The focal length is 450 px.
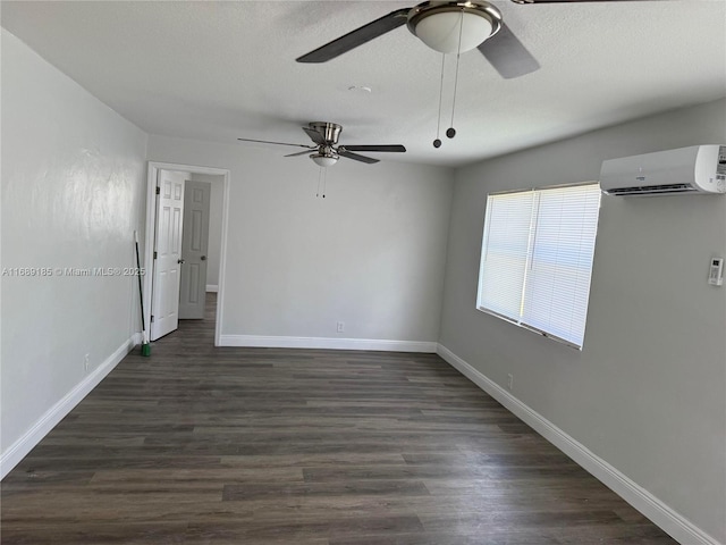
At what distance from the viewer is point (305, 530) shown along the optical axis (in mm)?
2273

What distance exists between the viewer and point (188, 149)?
508cm

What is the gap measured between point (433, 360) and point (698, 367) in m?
3.39

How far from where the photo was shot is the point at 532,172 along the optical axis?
4047 mm

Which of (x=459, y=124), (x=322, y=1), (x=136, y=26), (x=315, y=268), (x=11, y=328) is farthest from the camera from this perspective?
(x=315, y=268)

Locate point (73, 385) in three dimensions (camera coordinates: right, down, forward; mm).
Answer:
(-2216, 863, 3434)

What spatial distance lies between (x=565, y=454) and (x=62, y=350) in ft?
12.2

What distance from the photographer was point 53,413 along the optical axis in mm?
3094

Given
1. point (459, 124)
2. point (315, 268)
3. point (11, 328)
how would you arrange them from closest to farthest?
point (11, 328)
point (459, 124)
point (315, 268)

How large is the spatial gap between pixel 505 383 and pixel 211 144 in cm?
406

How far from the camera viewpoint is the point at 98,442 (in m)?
2.98

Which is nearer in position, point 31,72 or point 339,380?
point 31,72

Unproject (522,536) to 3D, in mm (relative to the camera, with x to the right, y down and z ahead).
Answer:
(841, 1392, 2369)

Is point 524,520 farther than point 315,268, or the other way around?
point 315,268

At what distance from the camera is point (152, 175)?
504 centimetres

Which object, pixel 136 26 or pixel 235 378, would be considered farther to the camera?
pixel 235 378

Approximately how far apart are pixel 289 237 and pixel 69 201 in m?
2.61

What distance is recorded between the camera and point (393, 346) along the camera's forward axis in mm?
5898

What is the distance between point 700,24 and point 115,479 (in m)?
3.54

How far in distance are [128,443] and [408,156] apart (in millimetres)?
3872

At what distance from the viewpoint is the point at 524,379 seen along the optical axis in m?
3.95

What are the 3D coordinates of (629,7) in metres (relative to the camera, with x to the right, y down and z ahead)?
(0.95, -0.95, 1.61)

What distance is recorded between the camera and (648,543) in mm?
2400
